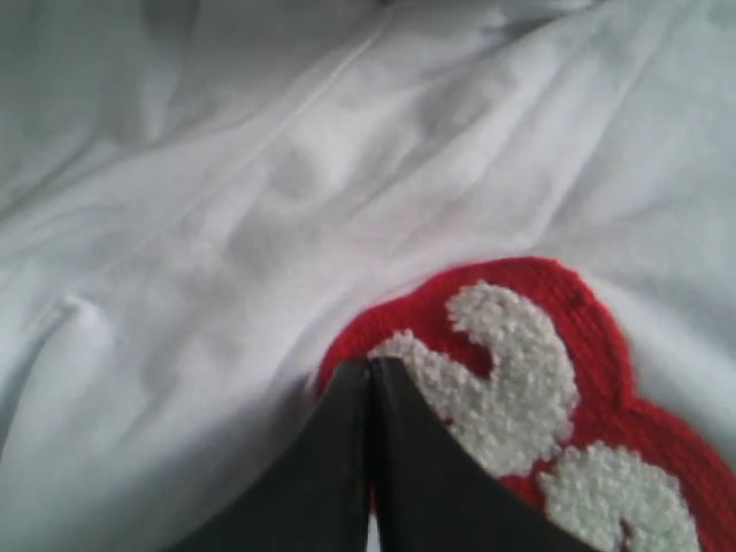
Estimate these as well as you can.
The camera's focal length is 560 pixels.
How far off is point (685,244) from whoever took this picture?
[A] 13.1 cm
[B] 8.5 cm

[A] 13.1 cm

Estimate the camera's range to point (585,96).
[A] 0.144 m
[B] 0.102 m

[A] 0.144 m

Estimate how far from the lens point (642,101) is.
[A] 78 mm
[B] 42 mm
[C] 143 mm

[C] 143 mm

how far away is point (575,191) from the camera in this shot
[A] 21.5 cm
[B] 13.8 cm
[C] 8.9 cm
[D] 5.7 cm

[B] 13.8 cm

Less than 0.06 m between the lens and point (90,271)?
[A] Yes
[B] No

[B] No

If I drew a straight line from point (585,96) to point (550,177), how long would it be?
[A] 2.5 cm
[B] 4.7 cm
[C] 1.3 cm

[A] 2.5 cm

